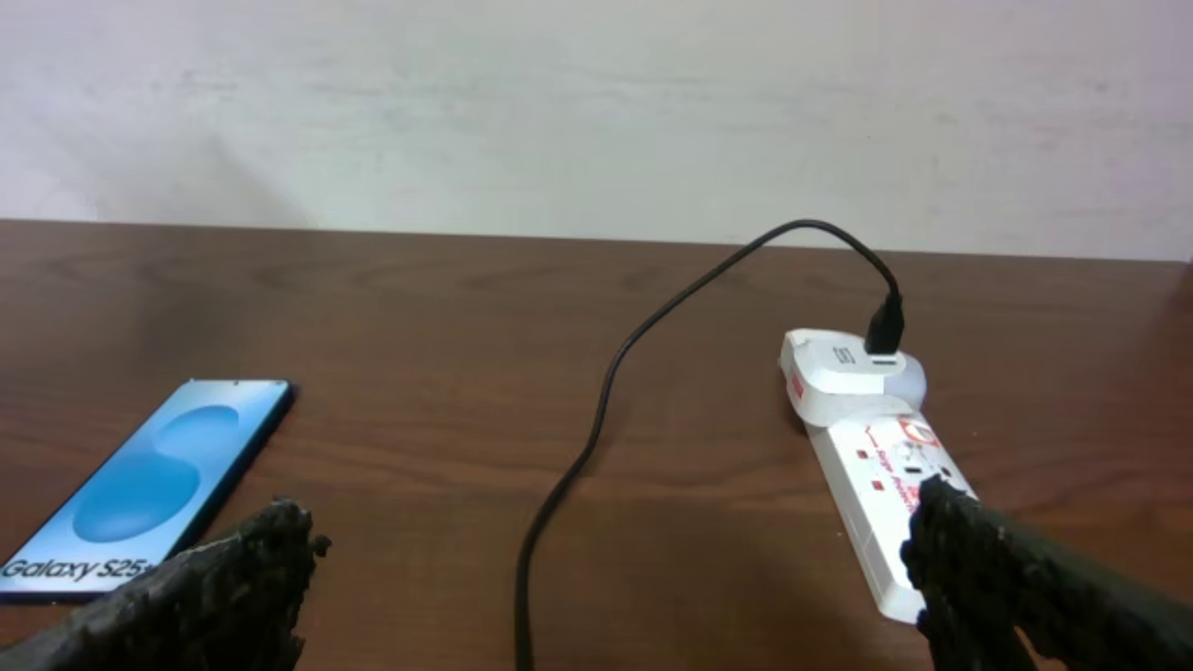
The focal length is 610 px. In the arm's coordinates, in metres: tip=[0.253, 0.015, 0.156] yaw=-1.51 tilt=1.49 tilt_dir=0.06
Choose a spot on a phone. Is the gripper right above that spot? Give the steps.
Phone: at (146, 502)
Spot straight below the gripper: below the image
Gap right in the image: about -0.222 m
Gap up in the image: about 0.155 m
Image right, in the arm's axes = (cos(yaw), sin(yaw)) = (cos(-1.51), sin(-1.51)) = (0.061, -0.998)
Image up, in the arm's axes = (-sin(yaw), cos(yaw)) = (0.998, 0.061)
Move = gap right * image right + gap up * image up = -0.222 * (0.061, -0.998) + 0.155 * (0.998, 0.061) = (0.141, 0.231) m
Target = tip + move = (0.253, 0.015) + (0.141, 0.231) = (0.394, 0.246) m
Distance to move = sqrt(0.141^2 + 0.231^2) = 0.271 m
Lined up (within 0.02 m)? 0.271 >= 0.02, so no
